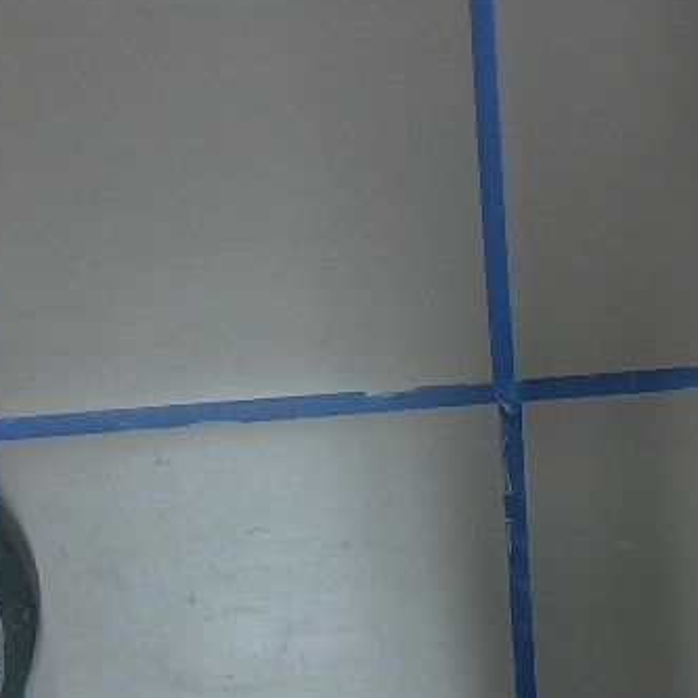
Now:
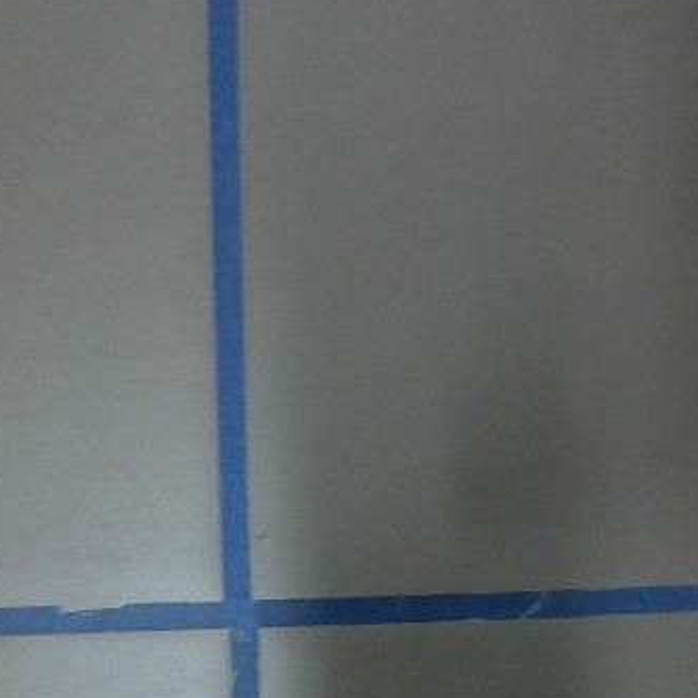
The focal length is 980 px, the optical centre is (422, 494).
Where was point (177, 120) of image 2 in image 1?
out of view
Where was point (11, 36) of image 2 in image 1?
out of view
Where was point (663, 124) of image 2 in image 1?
out of view
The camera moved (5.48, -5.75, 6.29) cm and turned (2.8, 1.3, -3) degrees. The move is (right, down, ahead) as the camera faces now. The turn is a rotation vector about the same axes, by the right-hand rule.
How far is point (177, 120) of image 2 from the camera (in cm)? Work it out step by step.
Same point in image 1: out of view, so can't triangulate
Estimated depth ≈ 34.1 cm
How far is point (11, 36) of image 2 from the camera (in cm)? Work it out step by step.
Same point in image 1: out of view, so can't triangulate
Estimated depth ≈ 33.6 cm
